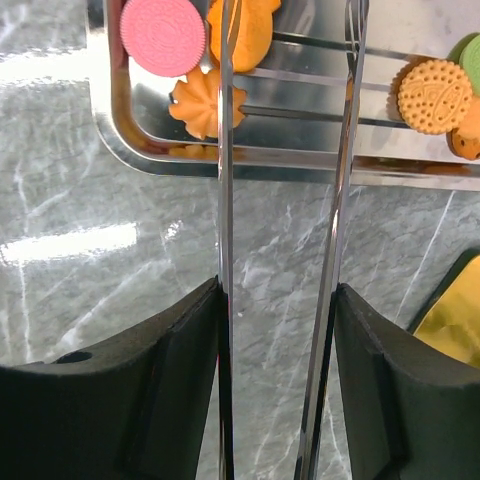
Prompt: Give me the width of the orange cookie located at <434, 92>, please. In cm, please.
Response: 4.6 cm.

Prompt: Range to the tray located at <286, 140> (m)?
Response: 0.262 m.

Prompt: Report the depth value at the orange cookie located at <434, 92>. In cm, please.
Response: 25.5 cm.

